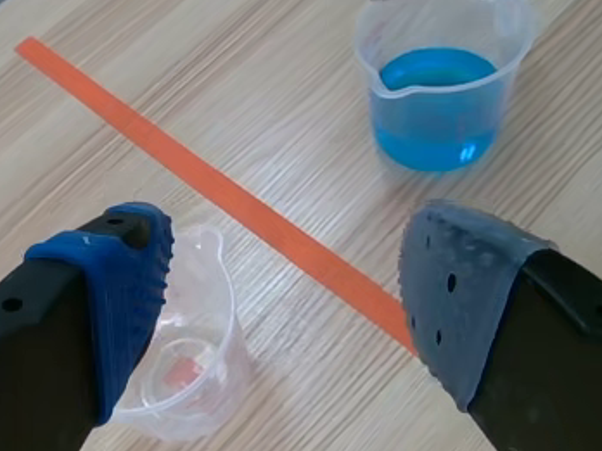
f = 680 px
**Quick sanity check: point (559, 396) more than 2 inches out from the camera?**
yes

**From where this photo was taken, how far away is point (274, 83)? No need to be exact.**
19 inches

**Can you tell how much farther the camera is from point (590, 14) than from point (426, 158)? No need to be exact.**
3 inches

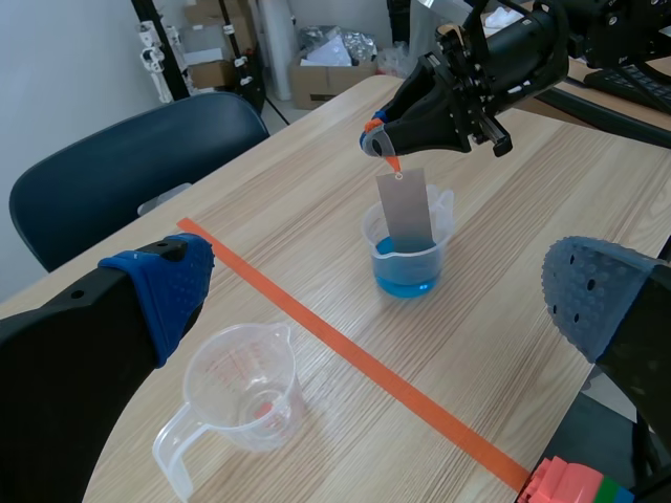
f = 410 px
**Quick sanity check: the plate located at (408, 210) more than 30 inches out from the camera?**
no

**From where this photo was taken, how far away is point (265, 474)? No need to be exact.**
14 inches

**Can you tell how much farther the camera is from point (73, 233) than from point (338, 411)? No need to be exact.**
10 inches

